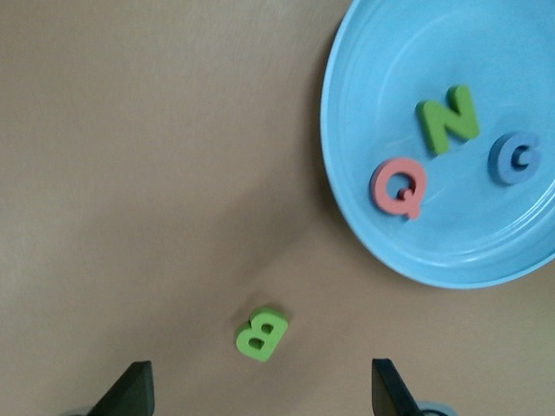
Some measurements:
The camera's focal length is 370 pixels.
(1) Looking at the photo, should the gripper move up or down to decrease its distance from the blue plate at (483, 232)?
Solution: up
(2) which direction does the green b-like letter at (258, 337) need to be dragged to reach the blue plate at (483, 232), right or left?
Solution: right
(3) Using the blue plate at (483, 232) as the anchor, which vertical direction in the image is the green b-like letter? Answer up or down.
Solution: down
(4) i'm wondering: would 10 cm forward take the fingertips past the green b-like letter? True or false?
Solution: true
